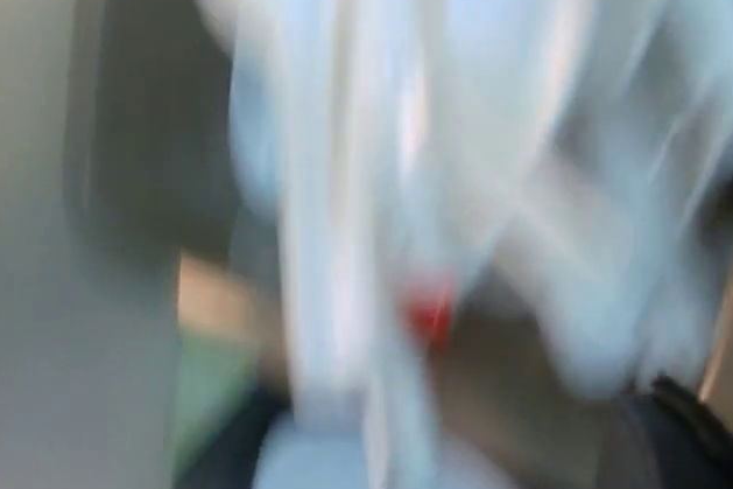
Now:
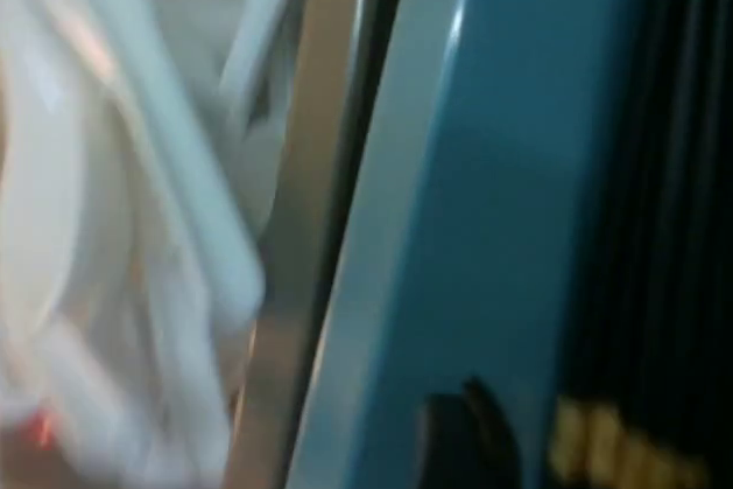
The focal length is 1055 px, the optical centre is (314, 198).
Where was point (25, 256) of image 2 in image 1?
[489, 96]
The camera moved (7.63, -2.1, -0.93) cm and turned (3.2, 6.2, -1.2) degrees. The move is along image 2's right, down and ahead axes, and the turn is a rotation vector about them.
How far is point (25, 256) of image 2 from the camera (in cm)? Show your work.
Match in image 1: (489, 96)
Lens distortion: small
Corrected for the turn = (489, 96) rotated by (-3.2, -6.2, 1.2) degrees = (374, 159)
Shift in x = 374 - 25 = 349 px
Pixels from centre = 374 - 314 = 60 px
Depth = (focal length × move right - pixels from centre × move ahead) / shift = (1055 × 7.63 - 60 × (-0.93)) / 349 = (8049.65 - (-55.8)) / 349 = 8105.45 / 349 = 23.2 cm
